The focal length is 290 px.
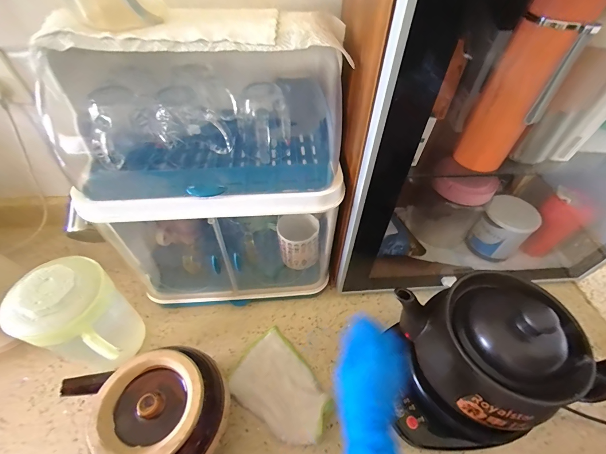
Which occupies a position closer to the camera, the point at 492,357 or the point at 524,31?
the point at 524,31

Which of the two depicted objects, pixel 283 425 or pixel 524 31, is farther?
pixel 283 425

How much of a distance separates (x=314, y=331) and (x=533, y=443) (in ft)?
1.284

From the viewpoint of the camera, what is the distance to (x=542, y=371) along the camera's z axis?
357mm

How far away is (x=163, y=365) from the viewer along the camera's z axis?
1.332 ft

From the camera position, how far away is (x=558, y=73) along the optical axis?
30.8 cm

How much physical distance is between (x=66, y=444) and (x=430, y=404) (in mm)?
569

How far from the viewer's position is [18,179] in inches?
26.01

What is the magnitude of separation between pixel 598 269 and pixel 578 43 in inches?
21.49

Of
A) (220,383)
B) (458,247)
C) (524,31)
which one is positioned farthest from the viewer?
(458,247)

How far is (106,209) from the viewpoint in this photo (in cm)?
37.6

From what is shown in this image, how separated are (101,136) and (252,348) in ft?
1.384

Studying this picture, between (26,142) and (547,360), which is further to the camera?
(26,142)

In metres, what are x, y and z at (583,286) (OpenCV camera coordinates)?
(0.612, 0.131, 0.637)

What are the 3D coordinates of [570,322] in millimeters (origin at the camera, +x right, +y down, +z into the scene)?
(362, 129, 396)

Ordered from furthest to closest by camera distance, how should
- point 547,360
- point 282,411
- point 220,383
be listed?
1. point 282,411
2. point 220,383
3. point 547,360

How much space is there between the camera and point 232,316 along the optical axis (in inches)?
23.29

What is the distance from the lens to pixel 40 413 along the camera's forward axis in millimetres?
474

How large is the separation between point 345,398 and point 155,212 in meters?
0.333

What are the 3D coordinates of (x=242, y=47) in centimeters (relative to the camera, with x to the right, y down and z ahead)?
(-7.0, -20.8, 33.8)

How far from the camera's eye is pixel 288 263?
1.951 feet

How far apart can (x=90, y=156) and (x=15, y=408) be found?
439 millimetres

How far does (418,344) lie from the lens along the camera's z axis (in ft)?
1.545
